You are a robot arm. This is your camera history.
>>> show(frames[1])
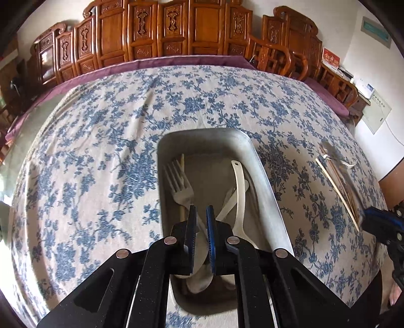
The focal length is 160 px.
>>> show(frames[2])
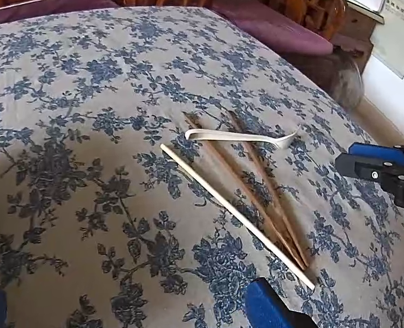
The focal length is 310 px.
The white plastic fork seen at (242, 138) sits 334 millimetres from the camera.
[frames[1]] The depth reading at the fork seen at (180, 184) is 203 millimetres.
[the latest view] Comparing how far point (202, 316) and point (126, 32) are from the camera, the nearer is point (202, 316).
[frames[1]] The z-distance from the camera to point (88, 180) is 206 millimetres.
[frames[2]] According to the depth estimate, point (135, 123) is 325 millimetres from the camera.
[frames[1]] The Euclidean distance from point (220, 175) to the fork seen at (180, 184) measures 61 millimetres.
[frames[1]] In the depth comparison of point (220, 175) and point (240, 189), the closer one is point (240, 189).
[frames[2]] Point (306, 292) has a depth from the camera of 230 millimetres.
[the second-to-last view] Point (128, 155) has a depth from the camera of 239 millimetres.
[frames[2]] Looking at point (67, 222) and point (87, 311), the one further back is point (67, 222).
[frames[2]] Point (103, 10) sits 586 millimetres from the camera.
